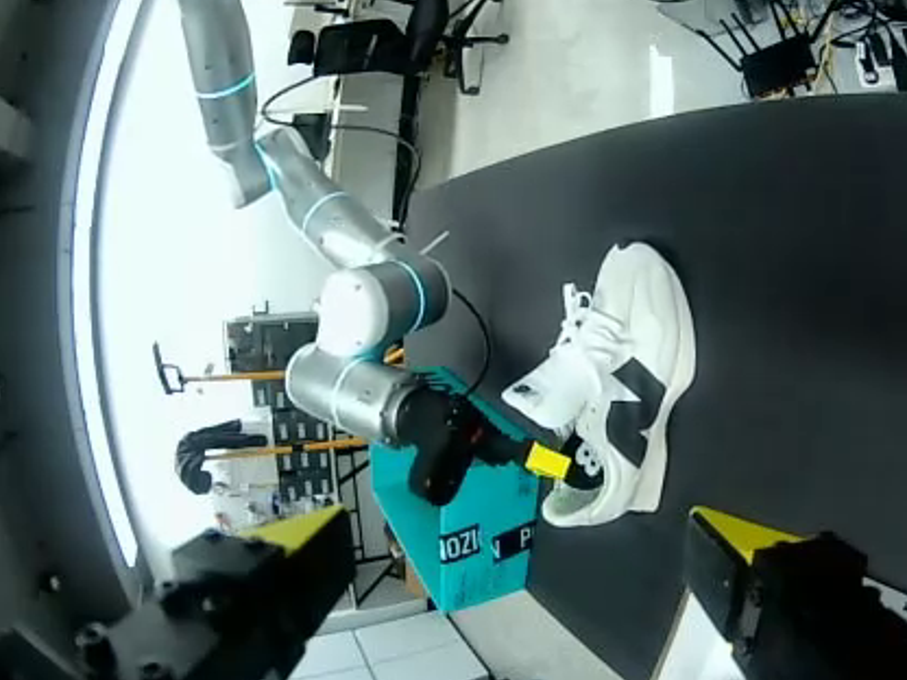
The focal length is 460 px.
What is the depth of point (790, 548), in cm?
6.8
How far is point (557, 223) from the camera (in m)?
0.60
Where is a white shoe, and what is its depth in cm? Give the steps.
Location: (615, 375)
Endpoints: (561, 526), (636, 244)
Apparent size = sqrt((636 - 561)^2 + (526 - 244)^2) = 292 px
Actual size ≈ 28.5 cm
Depth = focal length * actual size / apparent size = 460 * 28.5 / 292 = 44.9 cm
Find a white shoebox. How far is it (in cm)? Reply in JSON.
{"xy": [698, 670], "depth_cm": 38.3}
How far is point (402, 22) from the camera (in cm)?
243.7
